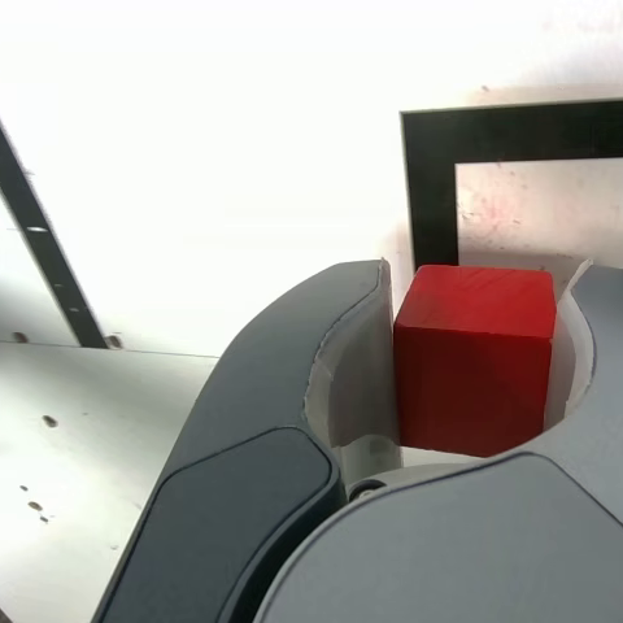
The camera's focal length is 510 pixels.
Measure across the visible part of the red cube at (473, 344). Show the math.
Physical span ≈ 5.2 cm
Edges: (466, 454), (478, 267)
Span in pixels = √((478 - 466)² + (454 - 267)²) = 187 px
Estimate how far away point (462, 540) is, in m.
0.06
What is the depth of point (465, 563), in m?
0.05
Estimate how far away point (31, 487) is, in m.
0.37
